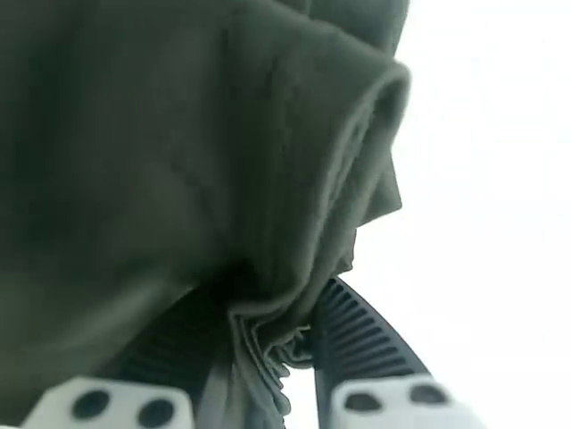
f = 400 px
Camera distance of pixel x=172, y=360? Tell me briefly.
Approximately 87 millimeters.
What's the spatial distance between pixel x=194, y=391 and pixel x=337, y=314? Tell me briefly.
Best guess: 40 millimeters.
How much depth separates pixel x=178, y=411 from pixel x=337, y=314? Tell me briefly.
Estimated 33 millimeters.
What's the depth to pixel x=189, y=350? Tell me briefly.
Its depth is about 90 millimeters.
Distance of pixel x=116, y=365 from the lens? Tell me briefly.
It's about 84 millimeters away.
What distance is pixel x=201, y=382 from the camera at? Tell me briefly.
81 millimeters from the camera.
